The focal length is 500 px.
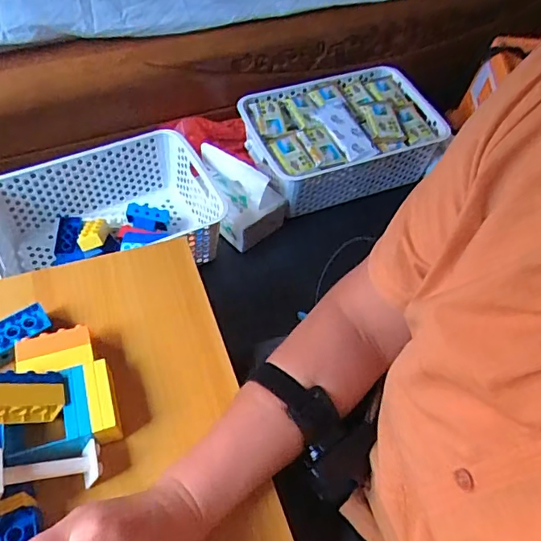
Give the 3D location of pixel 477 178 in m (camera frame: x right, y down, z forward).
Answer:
(0.121, -0.054, 0.292)

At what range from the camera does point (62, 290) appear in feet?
1.705

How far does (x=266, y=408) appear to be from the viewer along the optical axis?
40.9cm

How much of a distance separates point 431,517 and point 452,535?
0.018 metres

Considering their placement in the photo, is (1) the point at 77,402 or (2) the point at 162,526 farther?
(1) the point at 77,402

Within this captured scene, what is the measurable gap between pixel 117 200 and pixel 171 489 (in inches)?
22.17

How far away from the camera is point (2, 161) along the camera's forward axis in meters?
0.803

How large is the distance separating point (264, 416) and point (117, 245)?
44.0 centimetres

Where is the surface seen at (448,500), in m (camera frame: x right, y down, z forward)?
(0.108, 0.139, 0.304)

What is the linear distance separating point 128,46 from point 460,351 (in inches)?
28.75

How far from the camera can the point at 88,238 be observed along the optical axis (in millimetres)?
727

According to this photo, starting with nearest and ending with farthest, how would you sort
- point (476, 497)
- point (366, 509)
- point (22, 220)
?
point (476, 497) < point (366, 509) < point (22, 220)

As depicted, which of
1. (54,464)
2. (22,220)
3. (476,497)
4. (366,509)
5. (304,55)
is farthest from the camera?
(304,55)

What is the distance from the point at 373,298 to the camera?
0.413 metres

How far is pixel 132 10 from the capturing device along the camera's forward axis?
2.568 ft

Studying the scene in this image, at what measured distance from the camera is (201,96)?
87.1 centimetres

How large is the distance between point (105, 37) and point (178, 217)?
30.4cm

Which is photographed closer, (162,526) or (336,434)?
(162,526)

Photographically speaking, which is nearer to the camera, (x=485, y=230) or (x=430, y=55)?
(x=485, y=230)

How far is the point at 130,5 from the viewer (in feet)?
2.565

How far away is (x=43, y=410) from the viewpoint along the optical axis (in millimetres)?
411

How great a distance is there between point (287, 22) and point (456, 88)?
0.466 meters

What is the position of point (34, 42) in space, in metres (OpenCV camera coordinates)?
(-0.359, -0.347, 0.754)
